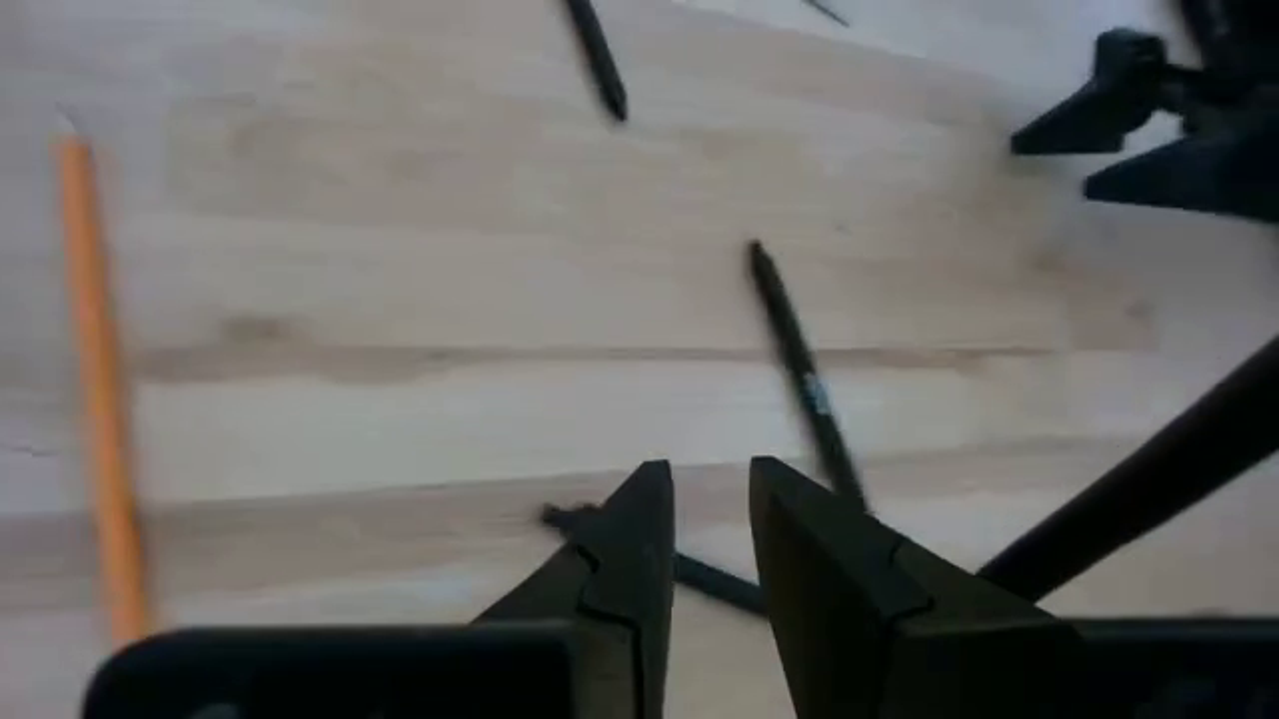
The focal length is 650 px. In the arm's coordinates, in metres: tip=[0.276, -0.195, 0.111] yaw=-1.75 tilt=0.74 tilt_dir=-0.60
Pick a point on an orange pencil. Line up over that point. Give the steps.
Orange pencil: at (100, 380)
Spot straight below the gripper: (550, 528)
Error right in the image ≈ -0.136 m
Error up in the image ≈ 0.039 m
Image right, in the arm's axes = (cos(yaw), sin(yaw)) = (cos(-1.75), sin(-1.75)) = (-0.178, -0.984)
Image up, in the arm's axes = (-sin(yaw), cos(yaw)) = (0.984, -0.178)
Move = error right * image right + error up * image up = -0.136 * (-0.178, -0.984) + 0.039 * (0.984, -0.178) = (0.063, 0.127) m
Goal = tip + move = (0.276, -0.195) + (0.063, 0.127) = (0.339, -0.068) m
Length of the move = sqrt(0.063^2 + 0.127^2) = 0.142 m
Lined up before the move (within 0.02 m)? 0.142 >= 0.02, so no
